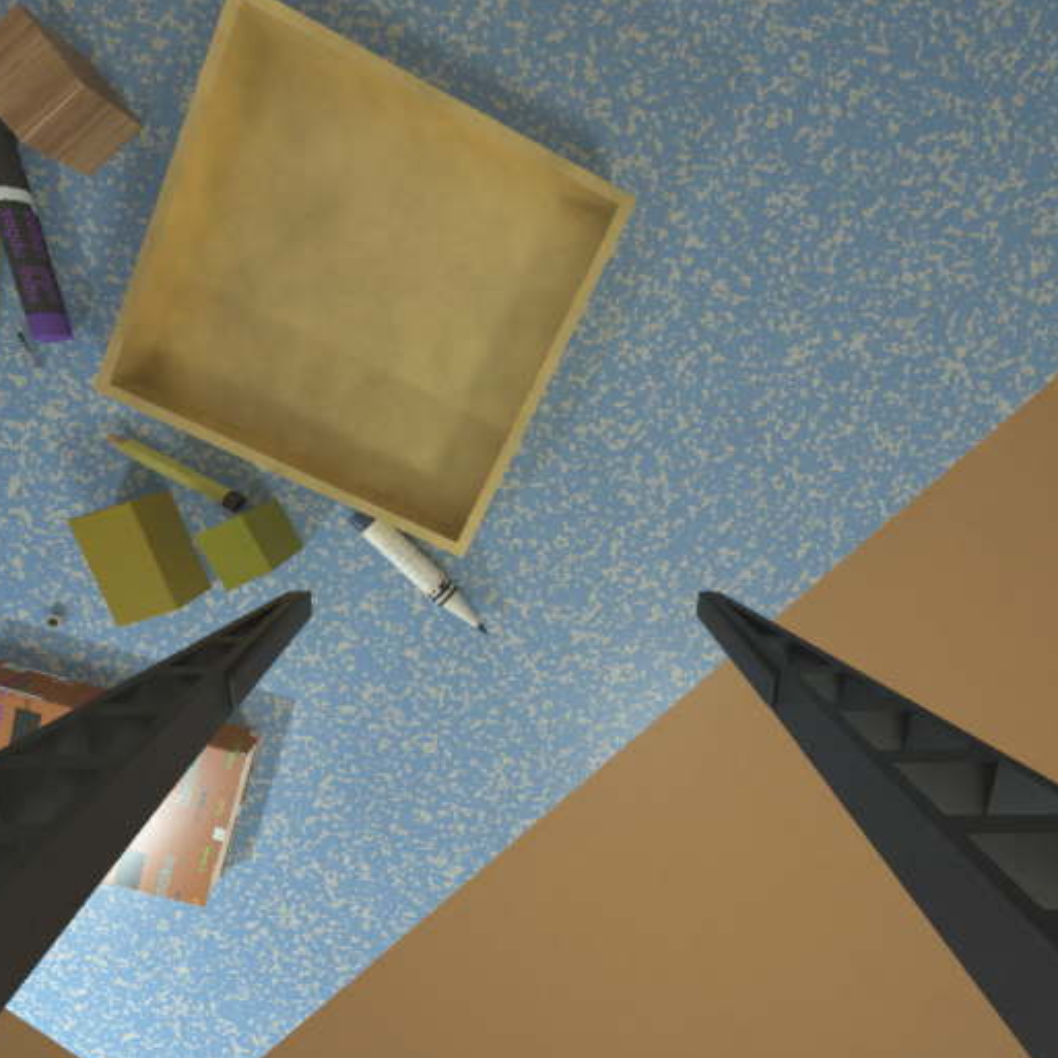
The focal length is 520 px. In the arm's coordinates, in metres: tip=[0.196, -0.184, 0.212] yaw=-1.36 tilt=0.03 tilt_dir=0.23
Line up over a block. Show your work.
Block: at (250, 545)
Going straight down, the gripper lands at: (507, 481)
Error right in the picture ≈ -0.137 m
Error up in the picture ≈ -0.028 m
Picture right, in the arm's axes = (cos(yaw), sin(yaw)) = (cos(-1.36), sin(-1.36)) = (0.209, -0.978)
Picture up, in the arm's axes = (-sin(yaw), cos(yaw)) = (0.978, 0.209)
Move = error right × picture right + error up × picture up = -0.137 × (0.209, -0.978) + (-0.028) × (0.978, 0.209) = (-0.056, 0.128) m
New position = tip + move = (0.196, -0.184) + (-0.056, 0.128) = (0.140, -0.056) m
Distance to move = √((-0.056)² + 0.128²) = 0.140 m
Lined up before moving (within 0.02 m)? 0.140 ≥ 0.02, so no
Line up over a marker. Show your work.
Marker: at (415, 566)
Going straight down, the gripper lands at: (507, 481)
Error right in the picture ≈ -0.055 m
Error up in the picture ≈ -0.050 m
Picture right, in the arm's axes = (cos(yaw), sin(yaw)) = (cos(-1.36), sin(-1.36)) = (0.209, -0.978)
Picture up, in the arm's axes = (-sin(yaw), cos(yaw)) = (0.978, 0.209)
Move = error right × picture right + error up × picture up = -0.055 × (0.209, -0.978) + (-0.050) × (0.978, 0.209) = (-0.060, 0.043) m
New position = tip + move = (0.196, -0.184) + (-0.060, 0.043) = (0.136, -0.141) m
Distance to move = √((-0.060)² + 0.043²) = 0.074 m
Lined up before moving (within 0.02 m)? 0.074 ≥ 0.02, so no
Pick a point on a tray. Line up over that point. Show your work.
Tray: at (355, 275)
Going straight down, the gripper lands at: (507, 481)
Error right in the picture ≈ -0.087 m
Error up in the picture ≈ 0.118 m
Picture right, in the arm's axes = (cos(yaw), sin(yaw)) = (cos(-1.36), sin(-1.36)) = (0.209, -0.978)
Picture up, in the arm's axes = (-sin(yaw), cos(yaw)) = (0.978, 0.209)
Move = error right × picture right + error up × picture up = -0.087 × (0.209, -0.978) + 0.118 × (0.978, 0.209) = (0.097, 0.110) m
New position = tip + move = (0.196, -0.184) + (0.097, 0.110) = (0.293, -0.074) m
Distance to move = √(0.097² + 0.110²) = 0.147 m
Lined up before moving (within 0.02 m)? 0.147 ≥ 0.02, so no
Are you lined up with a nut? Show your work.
Nut: at (56, 617)
Going straight down, the gripper lands at: (507, 481)
Error right in the picture ≈ -0.281 m
Error up in the picture ≈ -0.088 m
Picture right, in the arm's axes = (cos(yaw), sin(yaw)) = (cos(-1.36), sin(-1.36)) = (0.209, -0.978)
Picture up, in the arm's axes = (-sin(yaw), cos(yaw)) = (0.978, 0.209)
Move = error right × picture right + error up × picture up = -0.281 × (0.209, -0.978) + (-0.088) × (0.978, 0.209) = (-0.145, 0.256) m
New position = tip + move = (0.196, -0.184) + (-0.145, 0.256) = (0.051, 0.072) m
Distance to move = √((-0.145)² + 0.256²) = 0.294 m
Lined up (within 0.02 m)? 0.294 ≥ 0.02, so no
